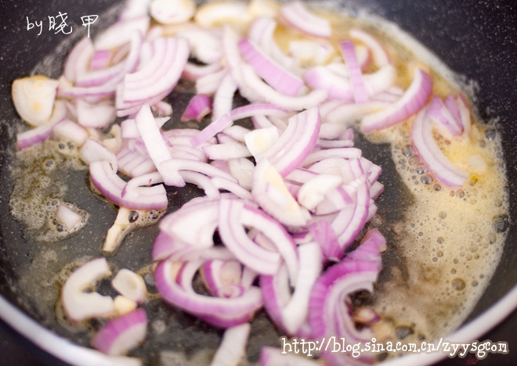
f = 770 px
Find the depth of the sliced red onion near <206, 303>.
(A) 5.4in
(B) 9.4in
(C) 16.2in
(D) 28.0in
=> (C) 16.2in
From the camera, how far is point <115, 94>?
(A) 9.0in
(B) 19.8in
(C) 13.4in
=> (B) 19.8in
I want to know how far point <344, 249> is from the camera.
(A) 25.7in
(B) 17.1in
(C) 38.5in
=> (B) 17.1in
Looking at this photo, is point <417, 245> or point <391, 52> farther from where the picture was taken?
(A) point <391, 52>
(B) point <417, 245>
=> (A) point <391, 52>
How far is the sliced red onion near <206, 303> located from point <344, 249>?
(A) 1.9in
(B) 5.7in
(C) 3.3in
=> (C) 3.3in
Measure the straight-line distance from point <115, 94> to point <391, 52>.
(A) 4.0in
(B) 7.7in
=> (B) 7.7in
